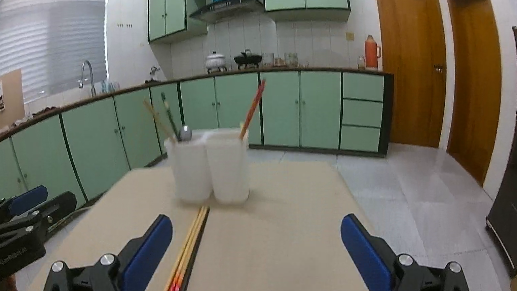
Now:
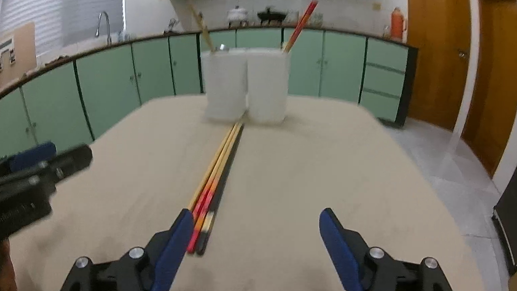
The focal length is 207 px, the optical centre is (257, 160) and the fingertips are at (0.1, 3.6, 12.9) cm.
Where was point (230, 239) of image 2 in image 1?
out of view
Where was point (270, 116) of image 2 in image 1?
[233, 195]
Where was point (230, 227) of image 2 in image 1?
out of view
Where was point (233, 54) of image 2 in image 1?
[193, 144]
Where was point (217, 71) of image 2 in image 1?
[181, 160]
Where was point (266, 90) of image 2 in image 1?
[225, 175]
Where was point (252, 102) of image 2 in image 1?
[215, 186]
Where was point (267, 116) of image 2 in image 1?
[231, 196]
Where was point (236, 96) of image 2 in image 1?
[200, 180]
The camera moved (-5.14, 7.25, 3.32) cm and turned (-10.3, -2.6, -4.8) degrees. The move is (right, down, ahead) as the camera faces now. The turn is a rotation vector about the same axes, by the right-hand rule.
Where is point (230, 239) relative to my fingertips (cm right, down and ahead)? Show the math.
Match in image 1: out of view, so can't triangulate
Depth by eye ≈ 16.0 cm
Right of the camera ≈ -2.2 cm
Down from the camera ≈ 6.5 cm
From the fingertips = (right, down, depth) − fingertips = (-2.2, 6.5, 16.0) − (0.1, 3.6, 12.9) = (-2.3, 2.9, 3.1) cm
Between the fingers? no
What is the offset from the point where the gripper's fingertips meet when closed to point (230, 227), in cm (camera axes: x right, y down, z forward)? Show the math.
Match in image 1: out of view, so can't triangulate
Depth by eye ≈ 17.0 cm
Right of the camera ≈ -2.3 cm
Down from the camera ≈ 5.8 cm
From the fingertips = (right, down, depth) − fingertips = (-2.3, 5.8, 17.0) − (0.1, 3.6, 12.9) = (-2.4, 2.2, 4.1) cm
Between the fingers? no
